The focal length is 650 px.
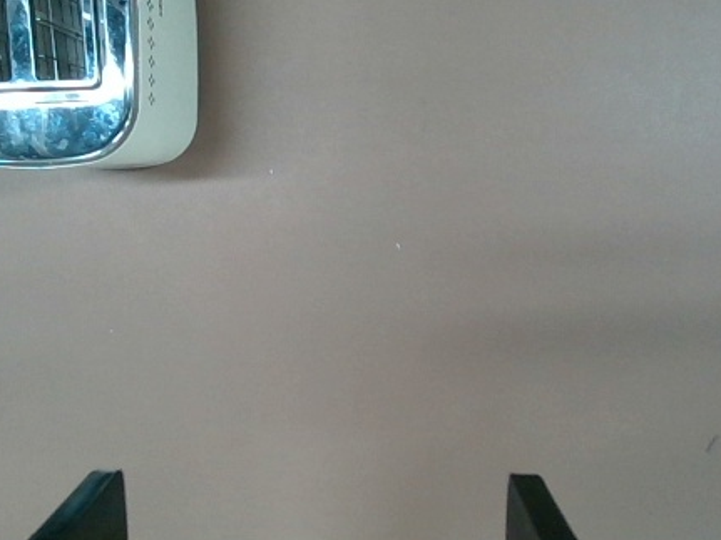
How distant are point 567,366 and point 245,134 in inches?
15.26

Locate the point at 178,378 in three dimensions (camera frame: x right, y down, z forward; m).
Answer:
(-0.184, 0.110, 0.653)

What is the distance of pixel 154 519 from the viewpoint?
0.68 metres

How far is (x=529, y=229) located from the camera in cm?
62.2

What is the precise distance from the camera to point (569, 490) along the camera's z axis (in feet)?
2.17

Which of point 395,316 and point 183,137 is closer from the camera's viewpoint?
point 183,137

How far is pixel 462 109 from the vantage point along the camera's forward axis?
0.61m

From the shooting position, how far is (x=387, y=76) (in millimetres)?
605

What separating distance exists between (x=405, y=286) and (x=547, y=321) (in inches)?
5.64

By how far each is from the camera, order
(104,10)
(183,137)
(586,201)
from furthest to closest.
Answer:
(586,201), (183,137), (104,10)

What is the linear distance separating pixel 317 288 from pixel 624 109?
33.6cm

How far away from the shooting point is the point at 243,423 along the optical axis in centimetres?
65.8

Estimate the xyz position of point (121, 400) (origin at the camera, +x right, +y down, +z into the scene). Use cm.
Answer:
(-24.4, 13.3, 65.8)

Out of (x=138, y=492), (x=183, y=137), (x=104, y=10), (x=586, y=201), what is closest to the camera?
(x=104, y=10)

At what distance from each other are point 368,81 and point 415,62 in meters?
0.05

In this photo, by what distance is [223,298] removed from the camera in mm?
640

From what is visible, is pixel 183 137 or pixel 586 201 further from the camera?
pixel 586 201

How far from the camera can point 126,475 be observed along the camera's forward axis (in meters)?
0.67

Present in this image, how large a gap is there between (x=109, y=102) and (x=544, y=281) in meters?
0.42

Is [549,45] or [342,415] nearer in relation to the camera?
[549,45]

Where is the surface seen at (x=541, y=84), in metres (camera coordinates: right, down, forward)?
(0.168, -0.173, 0.602)

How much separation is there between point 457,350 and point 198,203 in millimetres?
291

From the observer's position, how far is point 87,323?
25.47 inches
